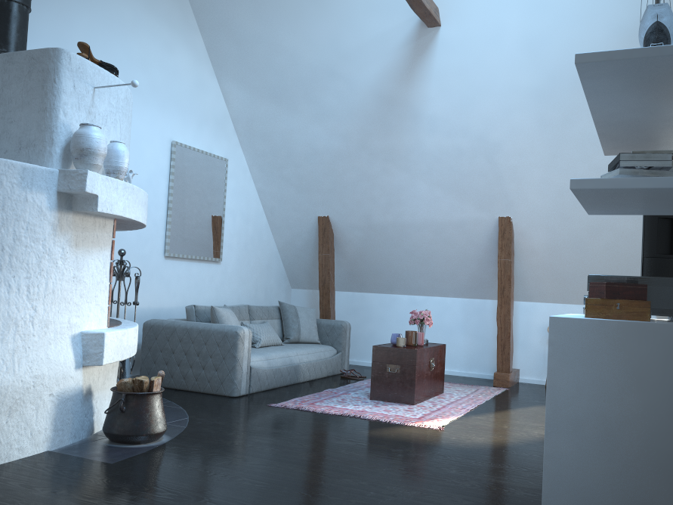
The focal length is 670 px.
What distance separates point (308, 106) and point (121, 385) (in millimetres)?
4194

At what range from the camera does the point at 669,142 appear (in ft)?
11.1

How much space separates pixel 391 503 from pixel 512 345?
4.68m

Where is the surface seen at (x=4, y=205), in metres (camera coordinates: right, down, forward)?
(-1.78, -0.25, 3.61)

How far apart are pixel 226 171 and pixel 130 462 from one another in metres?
4.62

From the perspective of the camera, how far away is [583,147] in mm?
6483

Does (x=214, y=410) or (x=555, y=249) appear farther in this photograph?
(x=555, y=249)

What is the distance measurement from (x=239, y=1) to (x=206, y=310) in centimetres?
316

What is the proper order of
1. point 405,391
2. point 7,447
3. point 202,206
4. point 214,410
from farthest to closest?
point 202,206
point 405,391
point 214,410
point 7,447

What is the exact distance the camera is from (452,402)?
6.11 m

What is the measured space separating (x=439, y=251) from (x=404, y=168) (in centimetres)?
115

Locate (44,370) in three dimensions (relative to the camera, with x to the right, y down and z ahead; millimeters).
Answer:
(-1623, 657, 3735)

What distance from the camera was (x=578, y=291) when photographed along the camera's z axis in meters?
7.53

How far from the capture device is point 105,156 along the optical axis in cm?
400

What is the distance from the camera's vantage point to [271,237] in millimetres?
8754

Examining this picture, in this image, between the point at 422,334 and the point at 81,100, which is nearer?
the point at 81,100

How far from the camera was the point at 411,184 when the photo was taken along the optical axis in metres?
7.49

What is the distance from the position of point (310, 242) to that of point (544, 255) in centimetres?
290

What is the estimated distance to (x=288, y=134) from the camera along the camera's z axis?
7.69m

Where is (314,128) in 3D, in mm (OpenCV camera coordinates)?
(-244, -1381, 7515)

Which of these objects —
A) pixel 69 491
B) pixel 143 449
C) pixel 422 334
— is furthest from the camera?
pixel 422 334

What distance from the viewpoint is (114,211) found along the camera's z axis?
4.12 metres

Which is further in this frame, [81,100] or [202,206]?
[202,206]
